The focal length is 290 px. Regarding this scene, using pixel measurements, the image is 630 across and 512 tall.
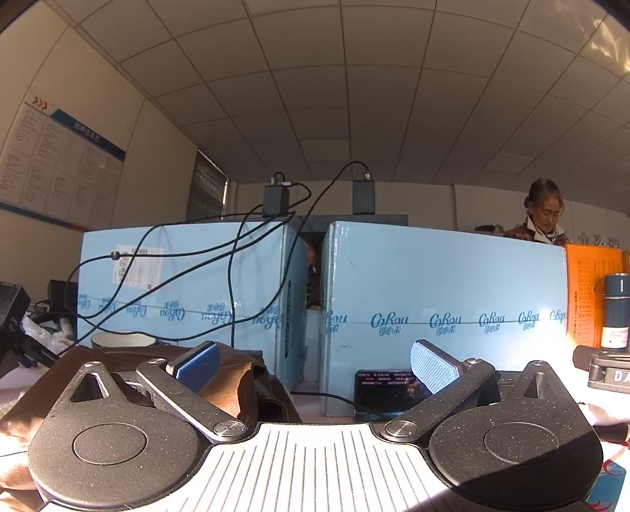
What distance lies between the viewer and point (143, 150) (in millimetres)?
2127

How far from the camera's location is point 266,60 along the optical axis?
1.766 meters

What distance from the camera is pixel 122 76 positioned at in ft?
5.341

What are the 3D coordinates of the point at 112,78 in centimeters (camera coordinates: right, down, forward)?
(-162.2, -153.9, 152.4)

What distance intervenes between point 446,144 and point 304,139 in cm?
157.4

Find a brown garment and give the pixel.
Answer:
(232, 389)

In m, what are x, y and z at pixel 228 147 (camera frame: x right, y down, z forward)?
(-1.026, -1.460, 3.124)

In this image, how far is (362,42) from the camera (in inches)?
61.10

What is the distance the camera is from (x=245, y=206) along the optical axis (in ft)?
13.781

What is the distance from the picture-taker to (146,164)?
7.273 feet

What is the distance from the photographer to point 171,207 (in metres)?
2.703

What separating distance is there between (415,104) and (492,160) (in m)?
1.447

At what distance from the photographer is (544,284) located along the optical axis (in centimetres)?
40.0

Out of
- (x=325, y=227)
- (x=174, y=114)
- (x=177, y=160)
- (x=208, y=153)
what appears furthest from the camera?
(x=208, y=153)

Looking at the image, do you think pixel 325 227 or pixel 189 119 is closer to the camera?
pixel 325 227

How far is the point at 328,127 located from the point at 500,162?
2139mm

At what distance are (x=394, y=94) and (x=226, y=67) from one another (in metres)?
1.396

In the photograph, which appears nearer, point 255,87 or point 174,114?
point 255,87
